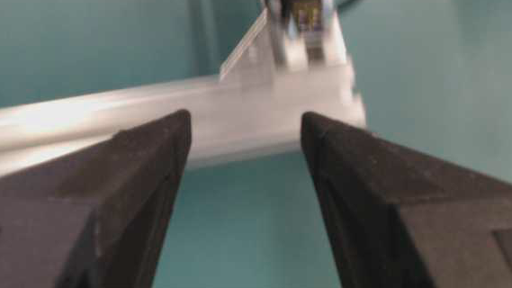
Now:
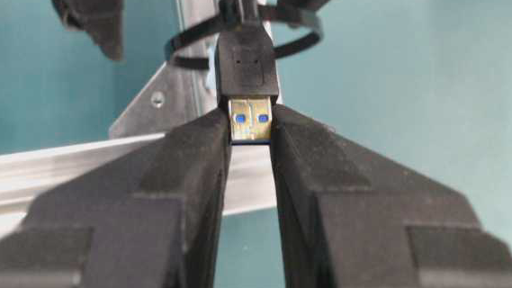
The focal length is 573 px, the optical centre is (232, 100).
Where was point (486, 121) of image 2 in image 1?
[506, 76]
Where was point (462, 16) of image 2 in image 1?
out of view
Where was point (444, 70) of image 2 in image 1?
[467, 39]
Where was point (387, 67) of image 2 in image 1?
[421, 38]
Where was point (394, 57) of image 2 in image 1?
[426, 30]
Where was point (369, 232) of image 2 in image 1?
on the gripper
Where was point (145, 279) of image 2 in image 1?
on the gripper
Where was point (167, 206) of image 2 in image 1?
on the gripper
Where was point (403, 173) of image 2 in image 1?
on the gripper
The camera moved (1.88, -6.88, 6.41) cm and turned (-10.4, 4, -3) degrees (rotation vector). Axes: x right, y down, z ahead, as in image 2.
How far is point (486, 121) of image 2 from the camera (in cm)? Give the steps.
In image 1: (506, 76)
Lens distortion: small
With the camera's turn undone = (506, 76) rotated by (10.4, -4, 3) degrees = (467, -14)
Parallax in y = -14 - 121 = -135 px
Pixels from centre = -14 - 100 = -114 px
Depth = (focal length * move down - pixels from centre * move ahead) / parallax = (573 * (-6.88) - (-114) * 6.41) / (-135) = (-3942.24 - (-730.74)) / (-135) = -3211.5 / (-135) = 23.8 cm
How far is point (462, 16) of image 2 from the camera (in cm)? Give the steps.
In image 1: out of view, so can't triangulate
Estimated depth ≈ 24.1 cm
